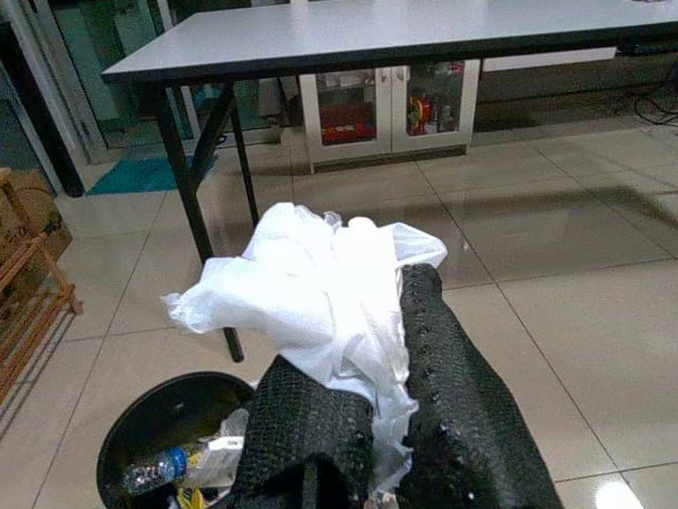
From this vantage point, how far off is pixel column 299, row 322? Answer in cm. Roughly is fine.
6 cm
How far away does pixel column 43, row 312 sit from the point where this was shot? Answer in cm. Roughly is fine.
127 cm
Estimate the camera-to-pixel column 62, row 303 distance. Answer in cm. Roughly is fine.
120 cm
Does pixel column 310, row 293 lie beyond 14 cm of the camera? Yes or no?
no
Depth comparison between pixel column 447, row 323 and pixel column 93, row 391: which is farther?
pixel column 93, row 391
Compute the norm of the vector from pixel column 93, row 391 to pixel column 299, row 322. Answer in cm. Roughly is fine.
117 cm
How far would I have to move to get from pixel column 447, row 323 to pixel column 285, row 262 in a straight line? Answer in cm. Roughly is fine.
3 cm
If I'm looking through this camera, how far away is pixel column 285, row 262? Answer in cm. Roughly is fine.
7 cm
